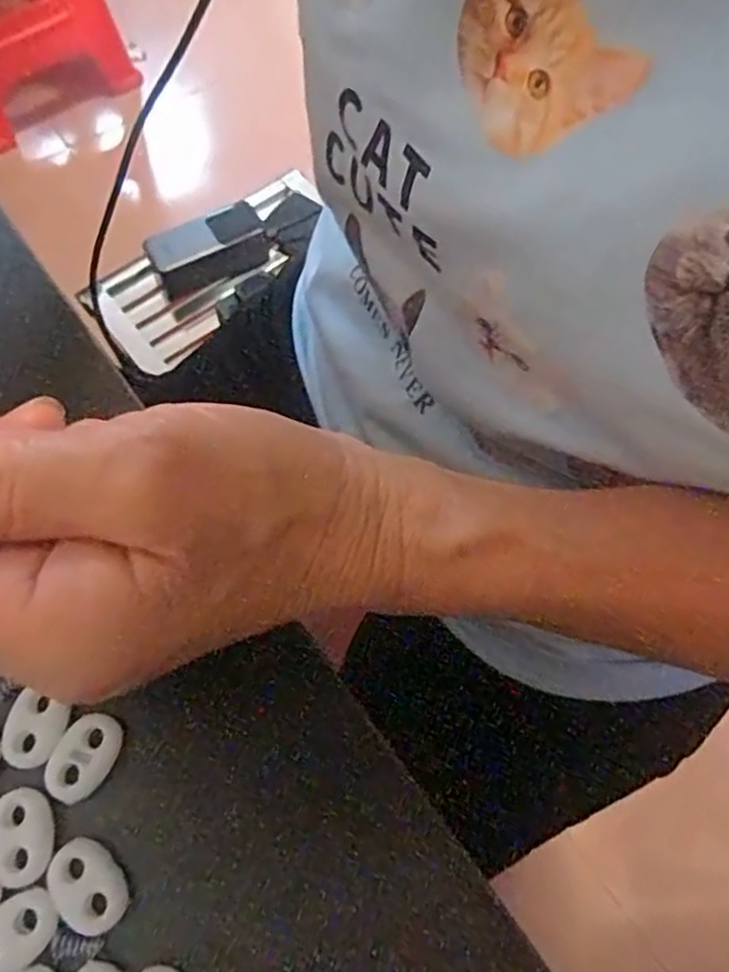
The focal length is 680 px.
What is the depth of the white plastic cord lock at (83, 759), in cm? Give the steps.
Endpoints: (111, 717), (54, 799)
Real size ≈ 2.7 cm
Size in the image = sqrt((111 - 54)^2 + (799 - 717)^2) = 100 px
Distance = focal length * real size / size in the image = 680 * 2.7 / 100 = 18.4 cm
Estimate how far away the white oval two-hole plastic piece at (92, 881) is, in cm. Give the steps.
Endpoints: (60, 849), (113, 926)
Real size ≈ 2.3 cm
Size in the image = sqrt((113 - 60)^2 + (926 - 849)^2) = 93 px
Distance = focal length * real size / size in the image = 680 * 2.3 / 93 = 16.8 cm
